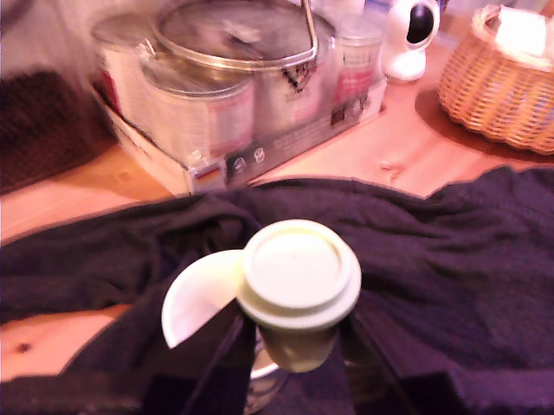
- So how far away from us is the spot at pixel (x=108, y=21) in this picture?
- 15.4 inches
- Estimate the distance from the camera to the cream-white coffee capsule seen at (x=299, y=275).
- 3.7 inches
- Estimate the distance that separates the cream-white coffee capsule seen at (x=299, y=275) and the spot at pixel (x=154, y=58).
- 12.3 inches
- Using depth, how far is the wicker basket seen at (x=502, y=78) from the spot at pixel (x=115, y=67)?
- 16.7 inches
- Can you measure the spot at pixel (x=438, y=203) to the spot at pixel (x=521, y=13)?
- 12.9 inches
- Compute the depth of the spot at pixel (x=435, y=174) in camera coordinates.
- 18.1 inches
